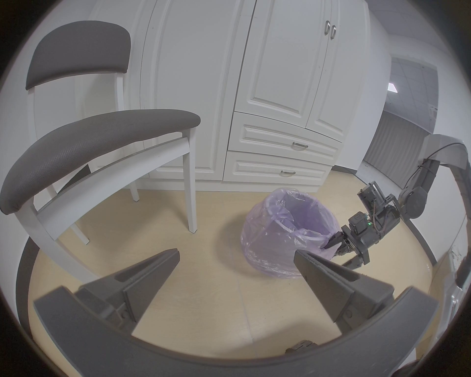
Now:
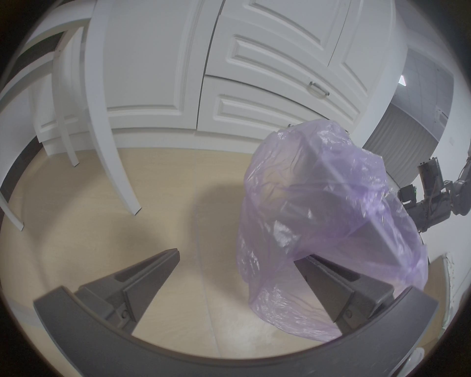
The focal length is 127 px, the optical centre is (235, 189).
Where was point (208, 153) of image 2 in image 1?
[230, 194]
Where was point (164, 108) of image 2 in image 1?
[203, 169]
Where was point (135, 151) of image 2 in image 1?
[182, 193]
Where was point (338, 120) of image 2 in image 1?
[319, 160]
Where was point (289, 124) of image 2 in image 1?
[281, 171]
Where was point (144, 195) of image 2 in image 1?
[197, 222]
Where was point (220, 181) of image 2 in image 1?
[239, 213]
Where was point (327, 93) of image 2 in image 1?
[306, 146]
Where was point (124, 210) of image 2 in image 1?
[187, 230]
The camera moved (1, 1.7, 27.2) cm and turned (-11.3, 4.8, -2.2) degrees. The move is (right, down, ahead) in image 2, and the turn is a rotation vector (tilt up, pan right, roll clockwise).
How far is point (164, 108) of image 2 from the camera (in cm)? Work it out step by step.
In image 1: (203, 169)
Lens distortion: too large to triangulate
Depth ≈ 32.2 cm
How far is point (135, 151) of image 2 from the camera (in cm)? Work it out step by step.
In image 1: (182, 193)
Lens distortion: too large to triangulate
Depth ≈ 38.1 cm
